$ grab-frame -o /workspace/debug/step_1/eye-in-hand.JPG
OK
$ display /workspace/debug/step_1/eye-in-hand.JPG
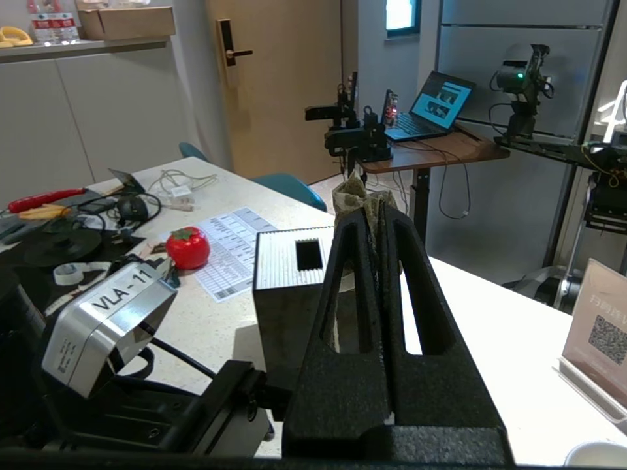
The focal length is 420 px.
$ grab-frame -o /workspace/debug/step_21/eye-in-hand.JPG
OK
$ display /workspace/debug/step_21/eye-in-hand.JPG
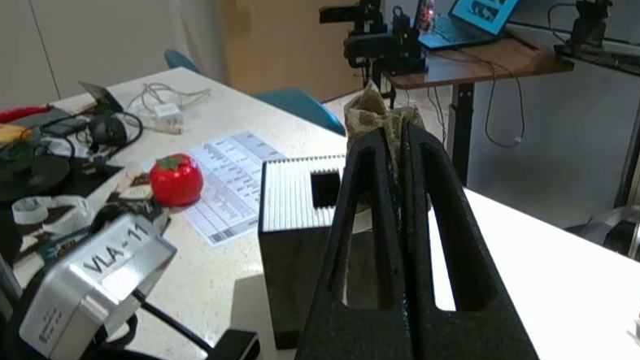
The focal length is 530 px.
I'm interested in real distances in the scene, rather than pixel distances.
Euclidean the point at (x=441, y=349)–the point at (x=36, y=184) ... 0.92 meters.
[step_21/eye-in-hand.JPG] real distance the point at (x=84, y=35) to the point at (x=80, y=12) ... 0.09 meters.
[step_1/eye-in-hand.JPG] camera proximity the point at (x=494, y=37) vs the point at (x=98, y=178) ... The point at (x=494, y=37).
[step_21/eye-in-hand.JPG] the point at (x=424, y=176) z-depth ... 0.12 meters.
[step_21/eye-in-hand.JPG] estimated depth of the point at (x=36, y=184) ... 0.86 meters.
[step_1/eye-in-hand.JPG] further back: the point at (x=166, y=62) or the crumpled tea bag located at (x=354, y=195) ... The point at (x=166, y=62).
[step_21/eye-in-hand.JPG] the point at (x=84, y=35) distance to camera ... 2.09 meters.
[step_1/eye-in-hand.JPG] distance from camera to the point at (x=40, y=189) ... 1.94 meters.
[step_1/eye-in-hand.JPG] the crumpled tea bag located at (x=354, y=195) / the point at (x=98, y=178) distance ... 2.24 meters.
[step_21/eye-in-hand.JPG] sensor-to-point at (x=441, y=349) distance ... 0.07 meters.
